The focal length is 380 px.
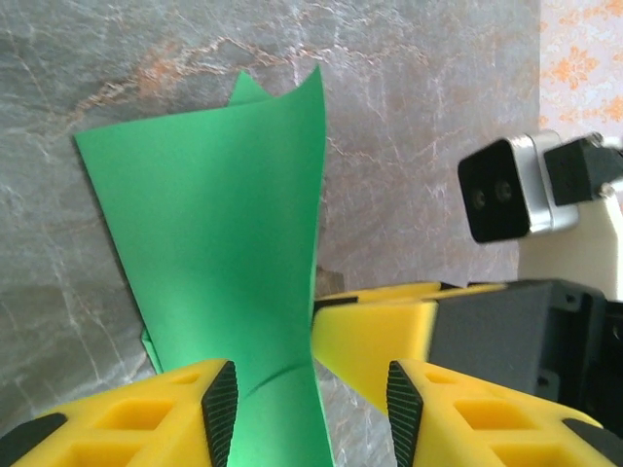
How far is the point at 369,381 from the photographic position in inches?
4.22

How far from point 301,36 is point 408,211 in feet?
0.394

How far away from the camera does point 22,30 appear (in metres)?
0.087

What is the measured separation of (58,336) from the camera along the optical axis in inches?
3.69

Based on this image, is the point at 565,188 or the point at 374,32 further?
the point at 374,32

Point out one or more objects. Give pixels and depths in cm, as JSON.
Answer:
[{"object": "paper", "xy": [223, 243], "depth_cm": 12.5}]

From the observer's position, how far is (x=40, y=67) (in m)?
0.090

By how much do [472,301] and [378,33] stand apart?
160 millimetres

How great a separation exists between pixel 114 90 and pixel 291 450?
0.137 m

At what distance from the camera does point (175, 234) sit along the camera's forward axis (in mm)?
114

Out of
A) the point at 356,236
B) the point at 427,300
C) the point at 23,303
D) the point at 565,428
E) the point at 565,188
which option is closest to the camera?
the point at 565,428

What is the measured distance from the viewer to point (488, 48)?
1.137 ft

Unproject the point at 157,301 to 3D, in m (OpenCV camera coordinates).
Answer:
(-0.044, 0.019, 0.111)

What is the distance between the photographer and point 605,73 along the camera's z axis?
53.3 cm

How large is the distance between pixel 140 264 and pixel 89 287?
1.4 centimetres

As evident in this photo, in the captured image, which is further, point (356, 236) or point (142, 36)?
point (356, 236)

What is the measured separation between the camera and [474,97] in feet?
1.054

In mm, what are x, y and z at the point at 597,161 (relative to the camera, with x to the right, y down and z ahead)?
(104, -26, 135)
